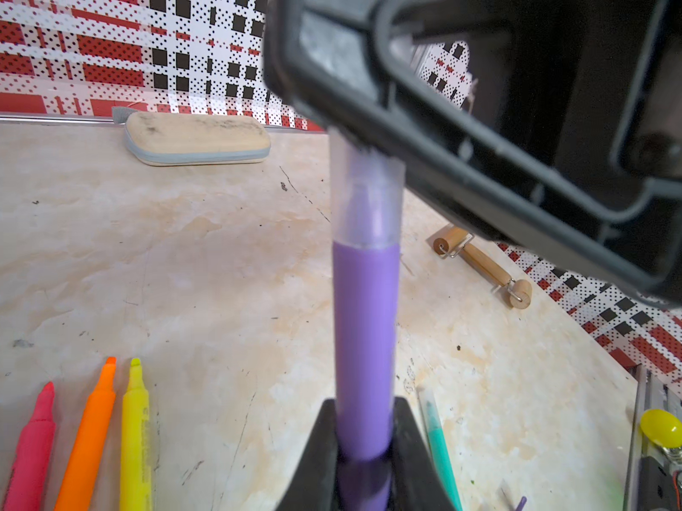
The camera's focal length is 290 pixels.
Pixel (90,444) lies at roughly 0.196 meters from the camera.
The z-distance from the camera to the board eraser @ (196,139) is 0.390 meters.
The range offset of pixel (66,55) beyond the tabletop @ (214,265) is 0.072 meters.
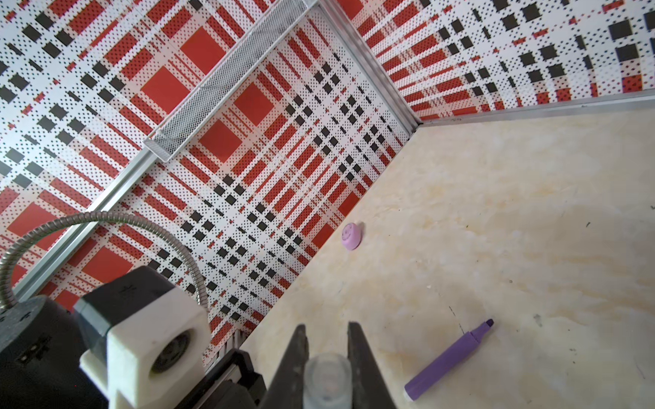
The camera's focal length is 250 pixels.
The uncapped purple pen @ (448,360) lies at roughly 0.274 meters from the camera.
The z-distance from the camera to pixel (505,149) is 0.414 meters.
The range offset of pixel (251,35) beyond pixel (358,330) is 0.442 meters.
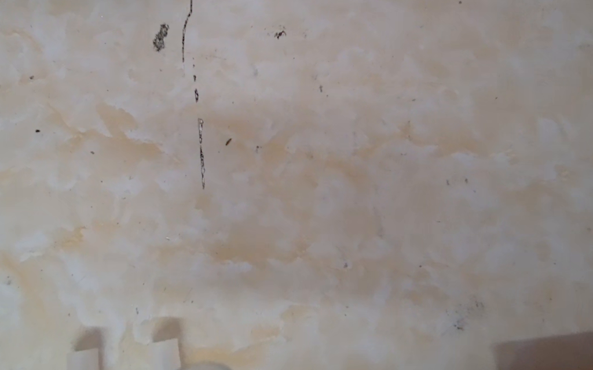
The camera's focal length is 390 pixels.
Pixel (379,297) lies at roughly 0.225 meters from the camera.
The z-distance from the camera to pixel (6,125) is 0.205 meters.
